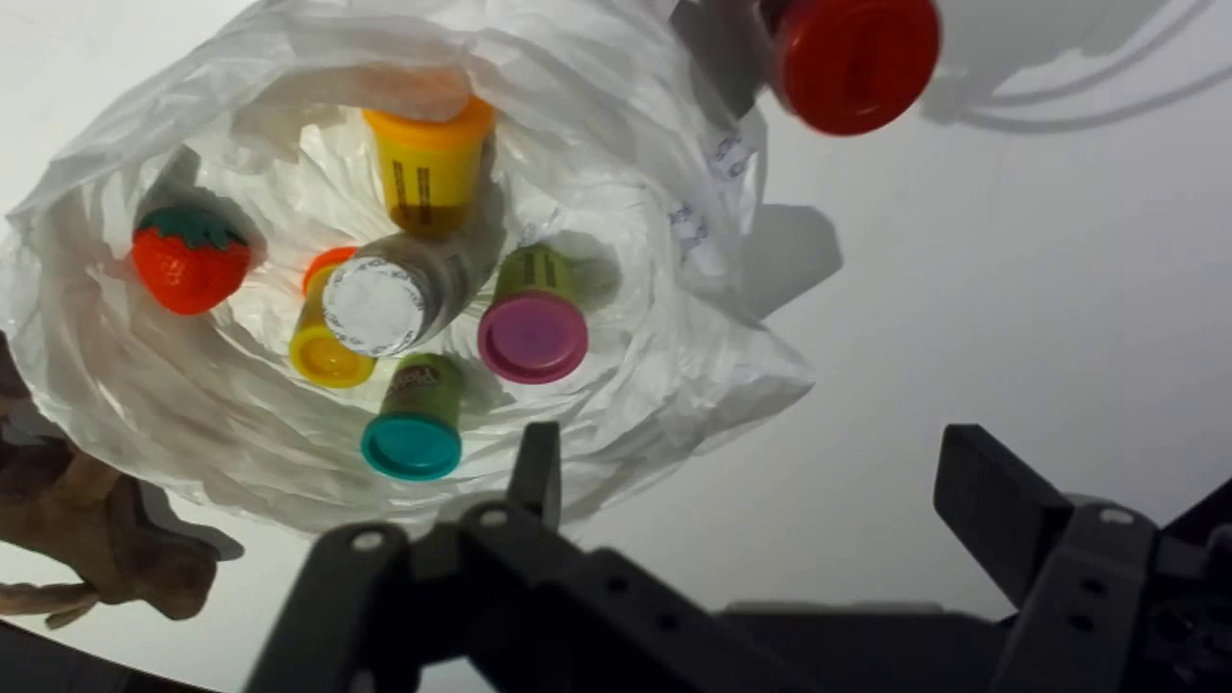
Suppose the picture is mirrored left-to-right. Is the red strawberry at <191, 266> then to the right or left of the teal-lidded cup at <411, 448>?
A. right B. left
A
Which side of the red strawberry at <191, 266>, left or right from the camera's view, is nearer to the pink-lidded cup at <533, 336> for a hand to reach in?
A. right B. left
A
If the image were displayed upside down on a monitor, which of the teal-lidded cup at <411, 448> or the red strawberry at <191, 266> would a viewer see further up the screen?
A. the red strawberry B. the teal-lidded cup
B
